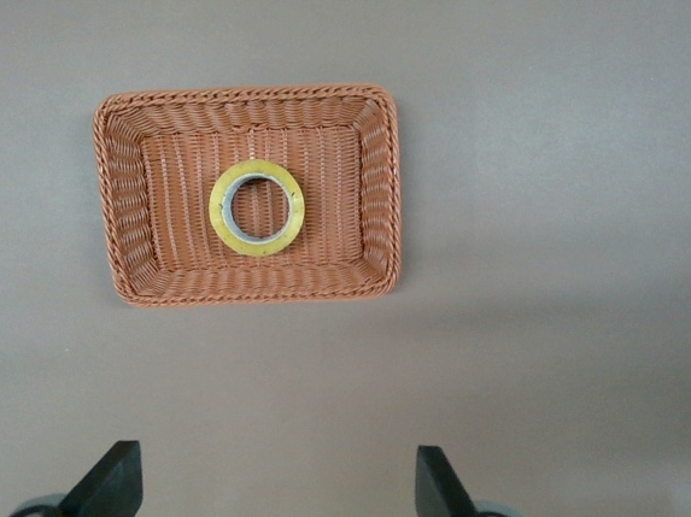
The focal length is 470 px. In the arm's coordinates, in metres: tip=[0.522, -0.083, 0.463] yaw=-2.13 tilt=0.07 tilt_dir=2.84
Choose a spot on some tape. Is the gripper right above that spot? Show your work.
Tape: pixel (252, 169)
Going straight down, the gripper lands at: (294, 295)
Offset right in the image ≈ -0.047 m
Offset up in the image ≈ 0.150 m
Image right, in the arm's axes = (cos(yaw), sin(yaw)) = (cos(-2.13), sin(-2.13)) = (-0.531, -0.848)
Image up, in the arm's axes = (-sin(yaw), cos(yaw)) = (0.848, -0.531)
Move = offset right · image right + offset up · image up = -0.047 · (-0.531, -0.848) + 0.150 · (0.848, -0.531) = (0.152, -0.040) m
Target = tip + move = (0.522, -0.083) + (0.152, -0.040) = (0.674, -0.123) m
Distance to move = √(0.152² + (-0.040)²) = 0.157 m
Lined up (within 0.02 m)? 0.157 ≥ 0.02, so no
